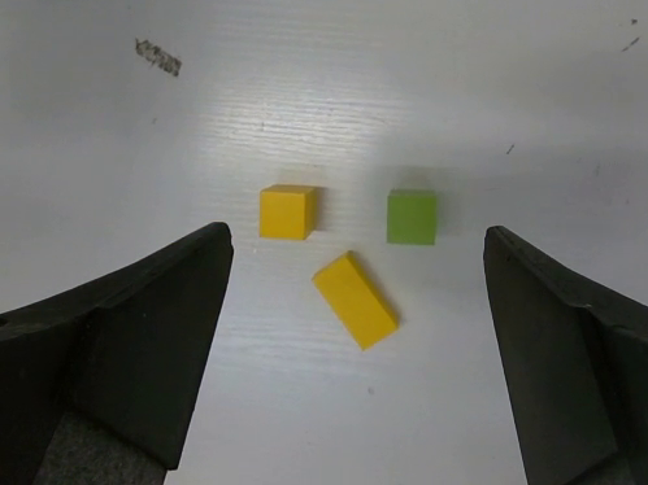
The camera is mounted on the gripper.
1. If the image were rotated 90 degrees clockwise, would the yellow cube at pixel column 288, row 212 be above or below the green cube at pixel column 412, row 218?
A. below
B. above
B
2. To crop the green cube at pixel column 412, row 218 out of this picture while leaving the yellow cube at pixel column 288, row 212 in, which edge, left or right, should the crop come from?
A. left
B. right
B
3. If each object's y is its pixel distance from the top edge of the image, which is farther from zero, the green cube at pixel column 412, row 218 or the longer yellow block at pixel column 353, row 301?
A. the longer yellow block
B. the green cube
A
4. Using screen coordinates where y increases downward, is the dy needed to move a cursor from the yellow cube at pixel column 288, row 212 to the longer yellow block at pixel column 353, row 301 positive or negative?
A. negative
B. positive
B
